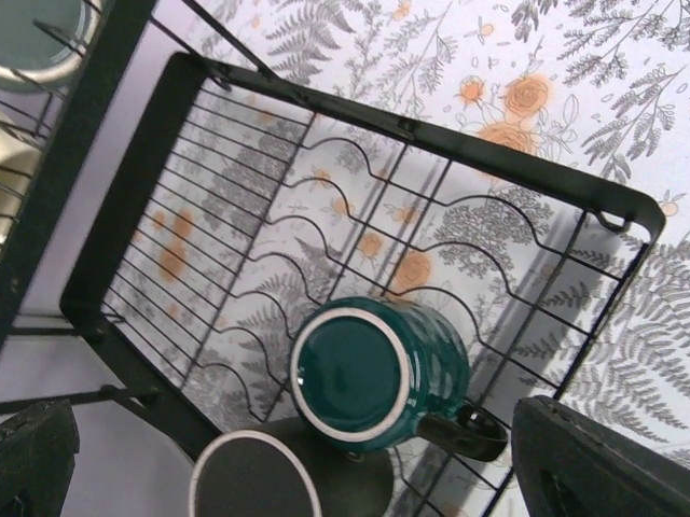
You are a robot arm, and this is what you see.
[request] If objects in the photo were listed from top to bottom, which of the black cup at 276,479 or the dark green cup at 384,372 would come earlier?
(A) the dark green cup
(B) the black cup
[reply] (A)
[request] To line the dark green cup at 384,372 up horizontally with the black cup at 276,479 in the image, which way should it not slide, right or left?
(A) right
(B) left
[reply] (A)
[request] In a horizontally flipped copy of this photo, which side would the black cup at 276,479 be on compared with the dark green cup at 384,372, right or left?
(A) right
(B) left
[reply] (A)
